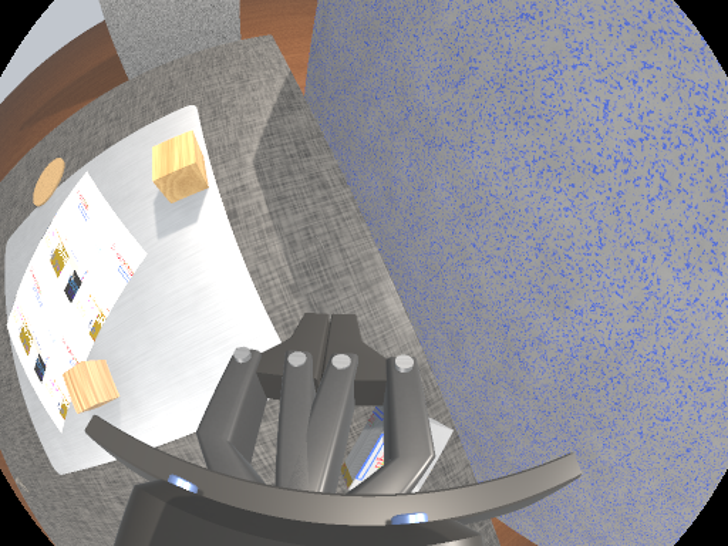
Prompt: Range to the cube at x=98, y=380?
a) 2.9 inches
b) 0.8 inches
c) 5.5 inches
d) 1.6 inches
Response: c

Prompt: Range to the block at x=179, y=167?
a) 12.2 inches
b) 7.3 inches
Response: b

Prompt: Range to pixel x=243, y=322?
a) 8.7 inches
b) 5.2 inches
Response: a

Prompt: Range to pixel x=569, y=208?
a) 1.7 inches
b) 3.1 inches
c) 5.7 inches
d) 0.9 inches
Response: c

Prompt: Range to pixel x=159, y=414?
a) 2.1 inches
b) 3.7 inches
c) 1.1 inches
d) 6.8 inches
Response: d

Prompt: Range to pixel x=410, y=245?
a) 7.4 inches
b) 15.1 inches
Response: b

